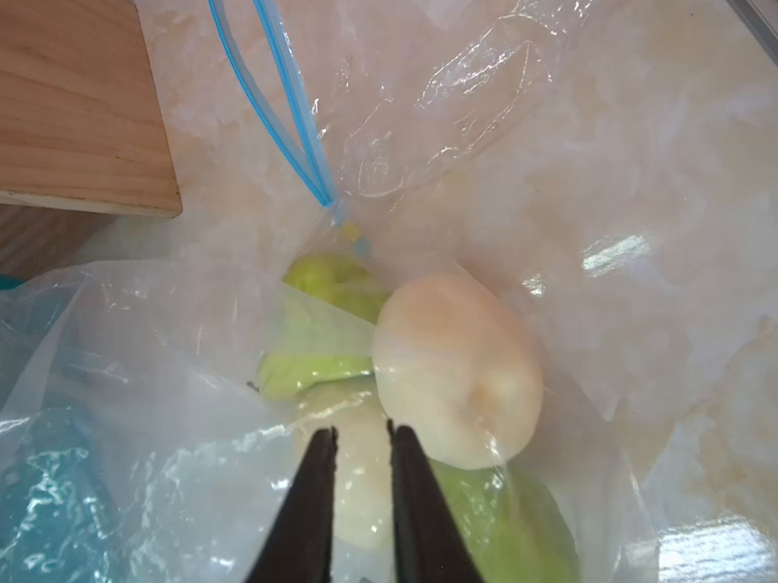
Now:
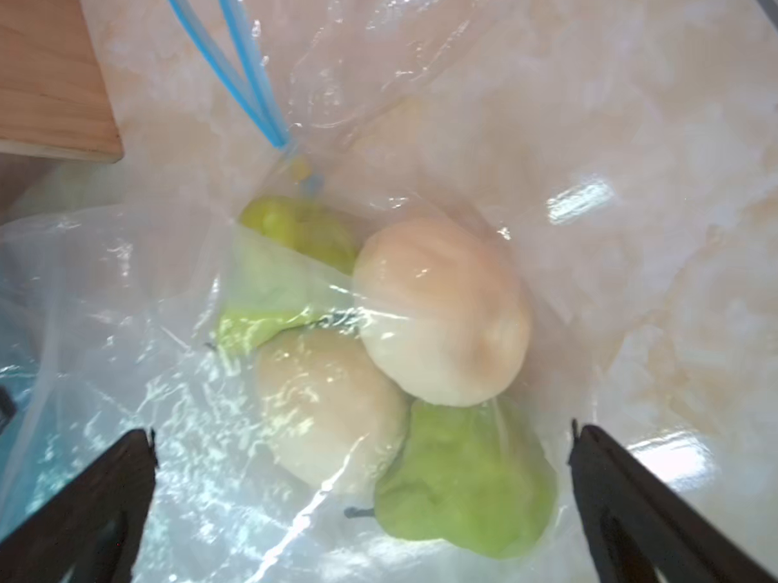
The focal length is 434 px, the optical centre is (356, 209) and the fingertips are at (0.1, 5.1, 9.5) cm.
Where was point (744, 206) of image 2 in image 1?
out of view
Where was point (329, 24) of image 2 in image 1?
[380, 101]
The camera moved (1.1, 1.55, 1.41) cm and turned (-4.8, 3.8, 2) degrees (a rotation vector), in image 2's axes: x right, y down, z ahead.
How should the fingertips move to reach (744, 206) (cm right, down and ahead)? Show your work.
Same point in image 1: out of view, so can't triangulate
Depth by eye ~ 19.8 cm
Right of the camera = (x - centre x) * depth / focal length = (744 - 356) * 19.8 / 434 = 17.7 cm
Down from the camera = (y - centre y) * depth / focal length = (206 - 209) * 19.8 / 434 = -0.1 cm
From the fingertips = (right, down, depth) - fingertips = (17.7, -0.1, 19.8) - (0.1, 5.1, 9.5) = (17.6, -5.2, 10.3) cm
Is that point where the fingertips would close? no
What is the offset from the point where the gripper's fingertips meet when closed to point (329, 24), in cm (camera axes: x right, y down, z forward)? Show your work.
Same point in image 1: (380, 101)
Lens distortion: small, but non-square pixels can throw off triangulation
Depth by eye ~ 27.3 cm
Right of the camera ~ -1.7 cm
Down from the camera ~ -10.8 cm
From the fingertips = (right, down, depth) - fingertips = (-1.7, -10.8, 27.3) - (0.1, 5.1, 9.5) = (-1.8, -15.9, 17.8) cm
Is that point where the fingertips would close? no
